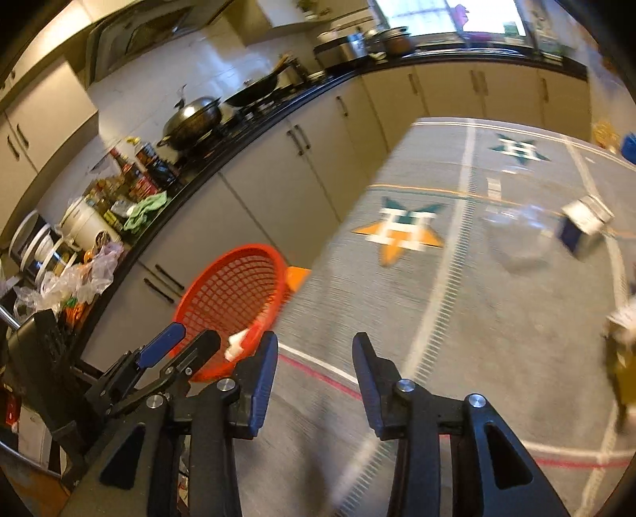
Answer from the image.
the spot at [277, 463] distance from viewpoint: 15.1 cm
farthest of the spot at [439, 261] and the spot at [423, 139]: The spot at [423, 139]
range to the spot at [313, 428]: 16.1 cm
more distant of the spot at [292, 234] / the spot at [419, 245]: The spot at [292, 234]
